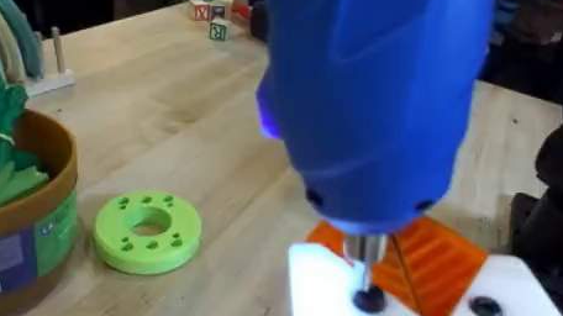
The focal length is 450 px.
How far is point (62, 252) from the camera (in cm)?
31.5
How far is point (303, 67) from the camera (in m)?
0.11
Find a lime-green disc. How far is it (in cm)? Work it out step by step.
Position in the image: (146, 252)
Edge pixels: (94, 233), (200, 233)
Span in pixels = 200 - 94 = 106 px
Real span ≈ 8.4 cm
Depth = focal length * real span / span in pixels = 450 * 8.4 / 106 = 35.7 cm
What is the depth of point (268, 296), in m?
0.36
